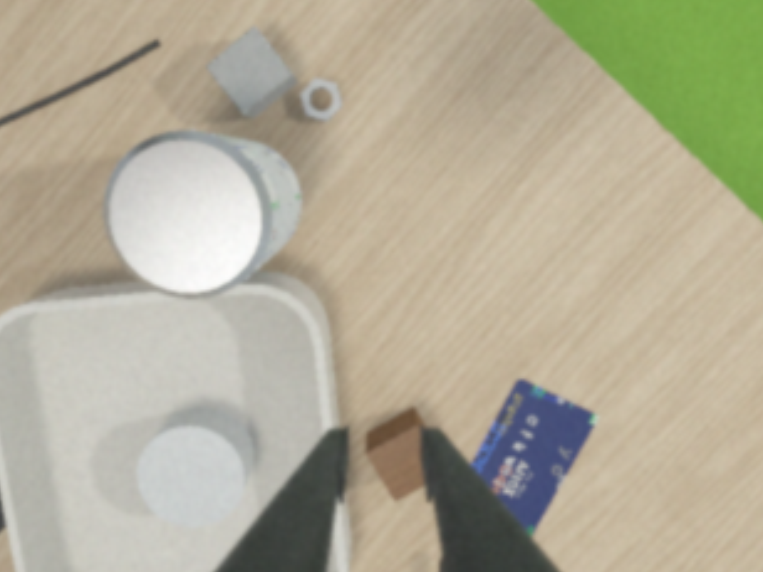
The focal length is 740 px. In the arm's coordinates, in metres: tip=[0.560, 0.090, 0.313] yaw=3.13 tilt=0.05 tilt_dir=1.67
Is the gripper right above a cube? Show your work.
Cube: at (397, 454)
Where the gripper would land: (380, 265)
Error right in the picture ≈ 0.008 m
Error up in the picture ≈ -0.099 m
Picture right, in the arm's axes = (cos(yaw), sin(yaw)) = (cos(3.13), sin(3.13)) = (-1.000, 0.012)
Picture up, in the arm's axes = (-sin(yaw), cos(yaw)) = (-0.012, -1.000)
Move = error right · picture right + error up · picture up = 0.008 · (-1.000, 0.012) + (-0.099) · (-0.012, -1.000) = (-0.007, 0.099) m
Target = tip + move = (0.560, 0.090) + (-0.007, 0.099) = (0.553, 0.189) m
Length of the move = √((-0.007)² + 0.099²) = 0.099 m
Lined up (within 0.02 m)? 0.099 ≥ 0.02, so no
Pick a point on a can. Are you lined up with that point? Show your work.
Can: at (199, 211)
Where the gripper would land: (380, 265)
Error right in the picture ≈ -0.069 m
Error up in the picture ≈ 0.038 m
Picture right, in the arm's axes = (cos(yaw), sin(yaw)) = (cos(3.13), sin(3.13)) = (-1.000, 0.012)
Picture up, in the arm's axes = (-sin(yaw), cos(yaw)) = (-0.012, -1.000)
Move = error right · picture right + error up · picture up = -0.069 · (-1.000, 0.012) + 0.038 · (-0.012, -1.000) = (0.069, -0.039) m
Target = tip + move = (0.560, 0.090) + (0.069, -0.039) = (0.629, 0.051) m
Length of the move = √(0.069² + (-0.039)²) = 0.079 m
Lined up (within 0.02 m)? 0.079 ≥ 0.02, so no
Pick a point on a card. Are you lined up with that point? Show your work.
Card: at (533, 449)
Where the gripper would land: (380, 265)
Error right in the picture ≈ 0.088 m
Error up in the picture ≈ -0.109 m
Picture right, in the arm's axes = (cos(yaw), sin(yaw)) = (cos(3.13), sin(3.13)) = (-1.000, 0.012)
Picture up, in the arm's axes = (-sin(yaw), cos(yaw)) = (-0.012, -1.000)
Move = error right · picture right + error up · picture up = 0.088 · (-1.000, 0.012) + (-0.109) · (-0.012, -1.000) = (-0.087, 0.110) m
Target = tip + move = (0.560, 0.090) + (-0.087, 0.110) = (0.473, 0.200) m
Length of the move = √((-0.087)² + 0.110²) = 0.140 m
Lined up (within 0.02 m)? 0.140 ≥ 0.02, so no
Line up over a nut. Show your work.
Nut: at (308, 100)
Where the gripper would land: (380, 265)
Error right in the picture ≈ -0.037 m
Error up in the picture ≈ 0.089 m
Picture right, in the arm's axes = (cos(yaw), sin(yaw)) = (cos(3.13), sin(3.13)) = (-1.000, 0.012)
Picture up, in the arm's axes = (-sin(yaw), cos(yaw)) = (-0.012, -1.000)
Move = error right · picture right + error up · picture up = -0.037 · (-1.000, 0.012) + 0.089 · (-0.012, -1.000) = (0.036, -0.089) m
Target = tip + move = (0.560, 0.090) + (0.036, -0.089) = (0.596, 0.001) m
Length of the move = √(0.036² + (-0.089)²) = 0.096 m
Lined up before the move (within 0.02 m)? 0.096 ≥ 0.02, so no
